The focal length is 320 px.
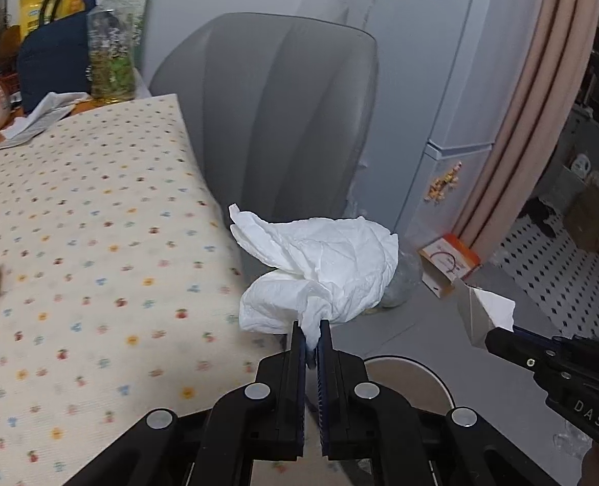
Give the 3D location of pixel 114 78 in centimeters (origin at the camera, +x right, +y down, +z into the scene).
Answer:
(-32.4, -28.9, 42.5)

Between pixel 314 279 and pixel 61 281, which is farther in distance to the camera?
pixel 61 281

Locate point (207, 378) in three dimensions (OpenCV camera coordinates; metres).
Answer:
(-0.053, 0.077, 0.162)

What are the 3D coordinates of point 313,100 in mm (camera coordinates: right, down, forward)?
(22, -233, 478)

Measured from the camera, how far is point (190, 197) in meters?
0.281

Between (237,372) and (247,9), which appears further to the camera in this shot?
(247,9)

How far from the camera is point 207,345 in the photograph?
178 mm

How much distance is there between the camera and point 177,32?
0.739 m

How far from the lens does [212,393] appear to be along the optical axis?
156mm

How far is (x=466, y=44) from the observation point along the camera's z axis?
2.095ft

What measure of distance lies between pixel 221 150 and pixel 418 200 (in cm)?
67.1

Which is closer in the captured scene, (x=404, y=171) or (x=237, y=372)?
(x=237, y=372)

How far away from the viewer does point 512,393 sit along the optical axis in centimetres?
89.5

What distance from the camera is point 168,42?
2.452 feet

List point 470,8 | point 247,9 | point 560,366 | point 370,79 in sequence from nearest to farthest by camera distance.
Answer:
point 560,366 < point 370,79 < point 470,8 < point 247,9

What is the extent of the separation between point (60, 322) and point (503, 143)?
1378mm

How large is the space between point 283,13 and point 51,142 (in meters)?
0.865

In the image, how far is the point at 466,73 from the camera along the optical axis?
68.1 centimetres

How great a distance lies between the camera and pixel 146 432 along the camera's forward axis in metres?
0.059

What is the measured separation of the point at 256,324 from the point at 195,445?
71mm

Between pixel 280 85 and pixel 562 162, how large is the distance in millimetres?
2670

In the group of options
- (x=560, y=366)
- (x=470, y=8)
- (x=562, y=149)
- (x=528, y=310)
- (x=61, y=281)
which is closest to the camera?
(x=560, y=366)

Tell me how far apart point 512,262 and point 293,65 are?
156.4cm
